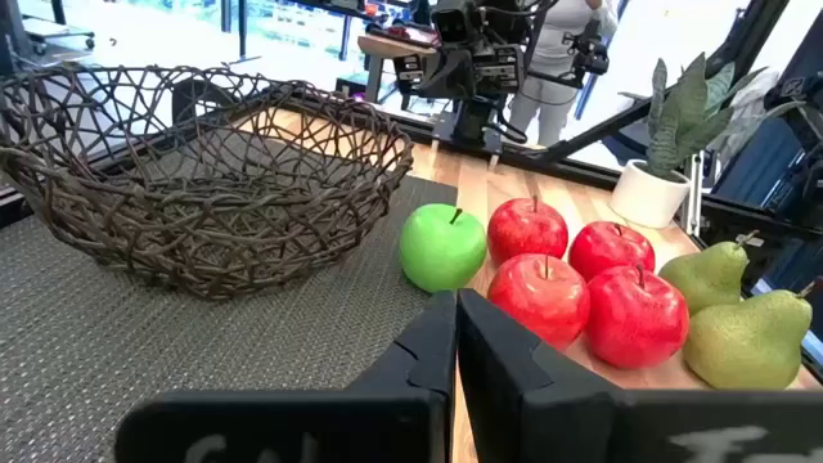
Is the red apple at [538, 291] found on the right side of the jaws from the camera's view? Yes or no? yes
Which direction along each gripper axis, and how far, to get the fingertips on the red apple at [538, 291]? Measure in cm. The gripper should go 8.0 cm right, 8.9 cm down and 18.0 cm forward.
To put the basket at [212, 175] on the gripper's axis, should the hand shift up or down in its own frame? For pointing at the basket at [212, 175], the required vertical shift in gripper coordinates is down.
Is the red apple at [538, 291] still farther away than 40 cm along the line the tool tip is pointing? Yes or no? no
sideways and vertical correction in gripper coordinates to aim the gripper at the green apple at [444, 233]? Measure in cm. Go 1.4 cm right and 6.4 cm down.
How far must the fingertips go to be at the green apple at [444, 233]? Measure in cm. About 24.6 cm straight-line.
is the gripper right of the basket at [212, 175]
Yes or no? yes
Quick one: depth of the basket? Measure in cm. 46.8 cm, roughly.
